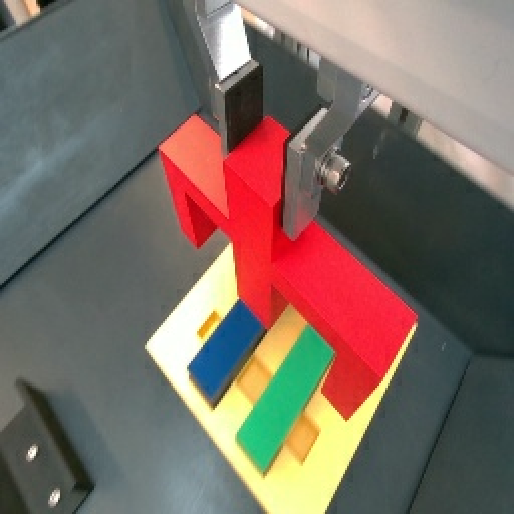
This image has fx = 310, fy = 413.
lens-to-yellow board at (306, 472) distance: 31.4 cm
